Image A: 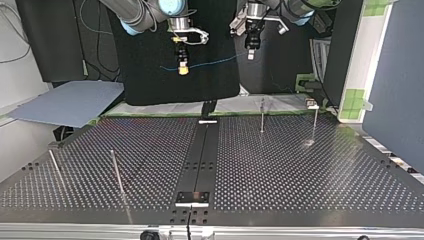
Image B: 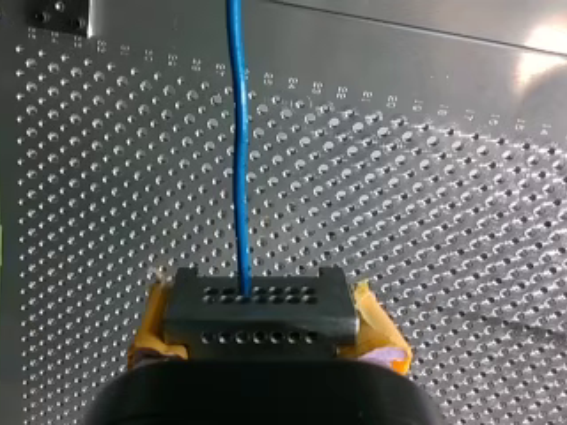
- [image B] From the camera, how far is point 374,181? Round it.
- 46 centimeters
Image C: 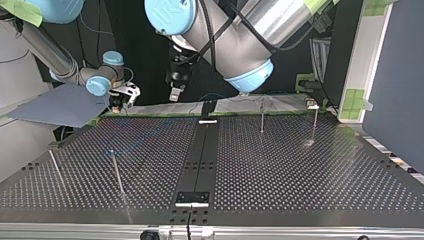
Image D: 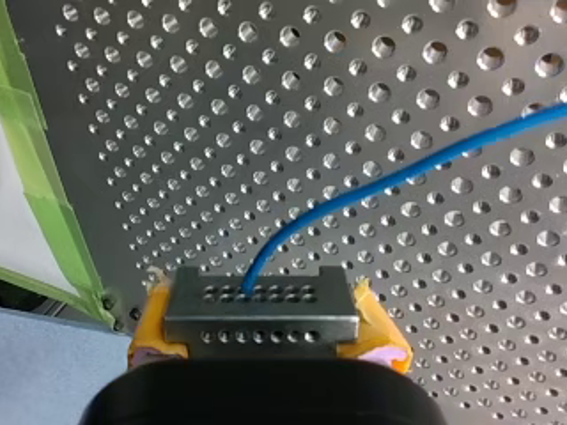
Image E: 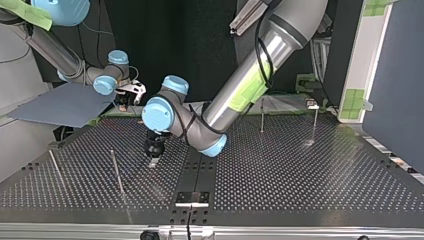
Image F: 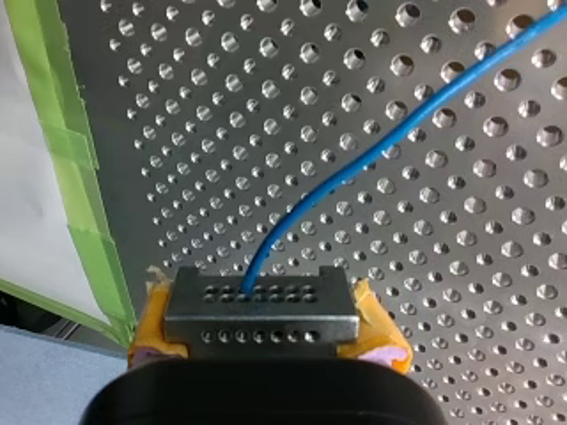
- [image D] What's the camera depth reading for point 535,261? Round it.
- 26 centimeters
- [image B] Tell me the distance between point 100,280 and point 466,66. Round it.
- 38 centimeters
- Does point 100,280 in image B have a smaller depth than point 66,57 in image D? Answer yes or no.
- No
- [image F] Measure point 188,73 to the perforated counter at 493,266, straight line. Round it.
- 18 centimeters
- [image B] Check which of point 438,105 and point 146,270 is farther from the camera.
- Point 146,270
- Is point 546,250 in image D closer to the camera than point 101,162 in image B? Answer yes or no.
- Yes
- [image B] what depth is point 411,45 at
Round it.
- 42 centimeters
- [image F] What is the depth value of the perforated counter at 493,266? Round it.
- 26 centimeters
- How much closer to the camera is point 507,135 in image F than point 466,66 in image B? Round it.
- 20 centimeters
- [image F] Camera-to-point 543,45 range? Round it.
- 20 centimeters
